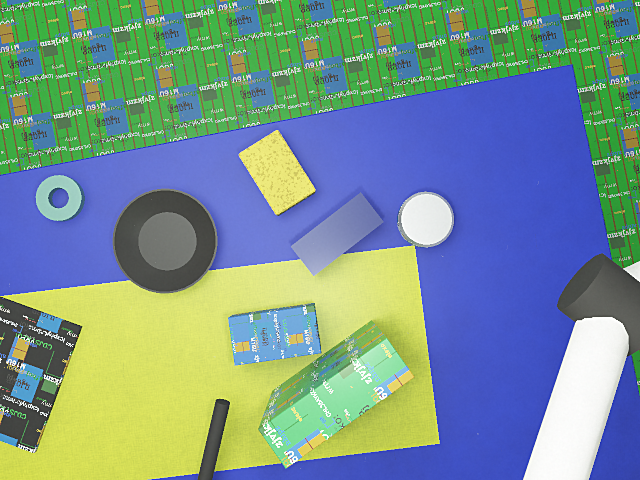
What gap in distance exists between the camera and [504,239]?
50.49 inches

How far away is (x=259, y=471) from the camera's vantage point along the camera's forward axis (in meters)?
1.27

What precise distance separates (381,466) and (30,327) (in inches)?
23.03

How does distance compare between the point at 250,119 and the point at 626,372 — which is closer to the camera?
the point at 626,372

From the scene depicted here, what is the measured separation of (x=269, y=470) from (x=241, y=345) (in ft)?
0.71

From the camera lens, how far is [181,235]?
127.8 centimetres

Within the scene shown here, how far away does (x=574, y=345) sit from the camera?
2.956 feet

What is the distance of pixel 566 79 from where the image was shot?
50.74 inches

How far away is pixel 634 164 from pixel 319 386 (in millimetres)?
1470

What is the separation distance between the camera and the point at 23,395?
49.82 inches

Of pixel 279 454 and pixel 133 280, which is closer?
pixel 279 454

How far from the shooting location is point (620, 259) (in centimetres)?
213.5

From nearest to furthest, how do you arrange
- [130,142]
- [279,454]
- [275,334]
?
[279,454] → [275,334] → [130,142]

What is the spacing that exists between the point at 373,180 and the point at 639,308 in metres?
0.50

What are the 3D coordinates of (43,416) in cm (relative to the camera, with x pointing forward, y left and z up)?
(126.5, 42.7, -27.2)

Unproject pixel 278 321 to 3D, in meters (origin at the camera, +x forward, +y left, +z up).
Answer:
(1.205, 0.061, -0.120)

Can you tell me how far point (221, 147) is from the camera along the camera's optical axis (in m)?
1.29
